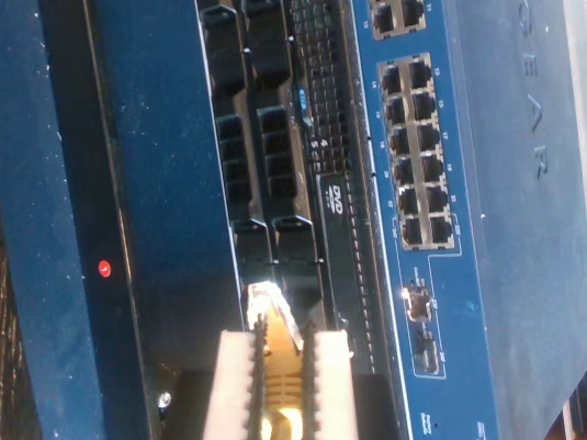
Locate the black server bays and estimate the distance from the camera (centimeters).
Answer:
(261, 139), 34.1 centimeters

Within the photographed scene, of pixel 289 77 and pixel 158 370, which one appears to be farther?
pixel 158 370

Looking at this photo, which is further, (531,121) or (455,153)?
(531,121)

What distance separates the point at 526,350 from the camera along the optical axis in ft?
1.145

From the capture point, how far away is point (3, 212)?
0.402 meters

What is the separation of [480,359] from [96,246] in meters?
0.256

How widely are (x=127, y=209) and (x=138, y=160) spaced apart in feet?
0.114

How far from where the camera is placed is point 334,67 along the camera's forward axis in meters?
0.316

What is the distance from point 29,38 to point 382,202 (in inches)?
10.07

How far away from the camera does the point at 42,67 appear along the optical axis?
16.90 inches

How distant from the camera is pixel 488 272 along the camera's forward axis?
31.1 centimetres

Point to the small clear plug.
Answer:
(266, 302)

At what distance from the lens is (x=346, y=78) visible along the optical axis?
311 millimetres

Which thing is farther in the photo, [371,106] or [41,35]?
[41,35]

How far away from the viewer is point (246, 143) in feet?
1.136

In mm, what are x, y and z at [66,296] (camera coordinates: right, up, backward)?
(-148, -50, -438)

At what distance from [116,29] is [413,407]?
10.90 inches

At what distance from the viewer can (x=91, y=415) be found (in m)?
0.451

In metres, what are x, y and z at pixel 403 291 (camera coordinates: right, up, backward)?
(0.053, -0.034, -0.322)
